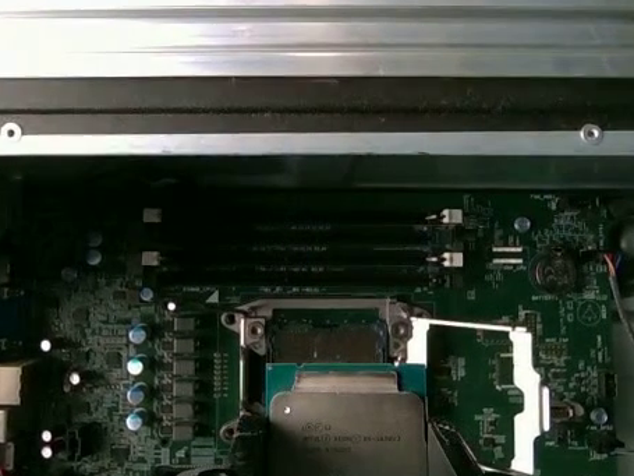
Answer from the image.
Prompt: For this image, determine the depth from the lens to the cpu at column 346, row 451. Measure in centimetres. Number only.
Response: 14.9

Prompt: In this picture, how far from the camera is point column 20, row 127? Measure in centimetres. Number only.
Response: 12.8

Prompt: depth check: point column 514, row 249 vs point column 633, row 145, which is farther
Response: point column 514, row 249

